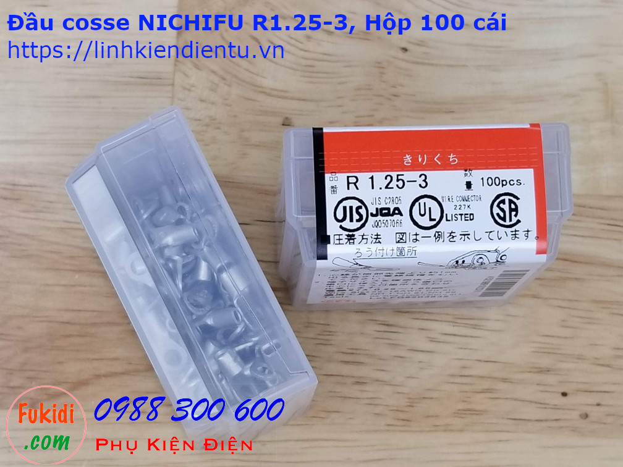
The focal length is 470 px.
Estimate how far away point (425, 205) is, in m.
0.093
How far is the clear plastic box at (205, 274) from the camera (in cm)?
9.4
